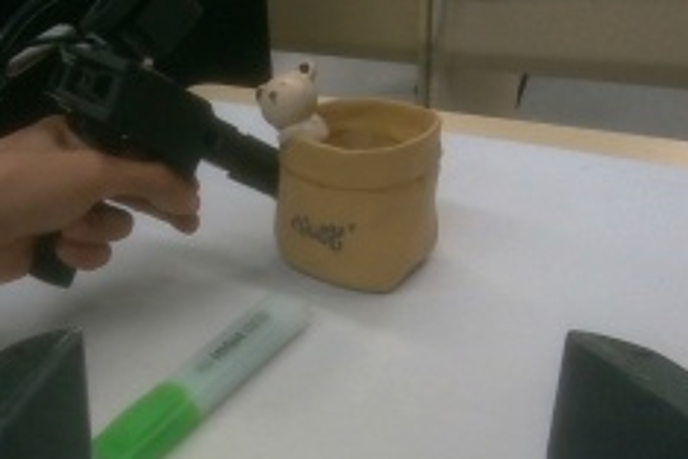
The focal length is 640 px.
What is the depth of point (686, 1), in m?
1.343
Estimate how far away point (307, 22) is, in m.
1.876
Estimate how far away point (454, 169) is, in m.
0.432
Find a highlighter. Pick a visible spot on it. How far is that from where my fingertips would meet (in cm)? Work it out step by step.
Where the fingertips would meet: at (311, 358), depth: about 11.2 cm
Highlighter: at (169, 413), depth: about 25.2 cm
Ahead = object depth - fingertip depth = 25.2 - 11.2 = 14.0 cm
Right of the fingertips: about -4.5 cm
Down from the fingertips: about 3.0 cm
Distance = sqrt(ahead^2 + right^2 + down^2) = sqrt(14.0^2 + (-4.5)^2 + 3.0^2) = 15.0 cm
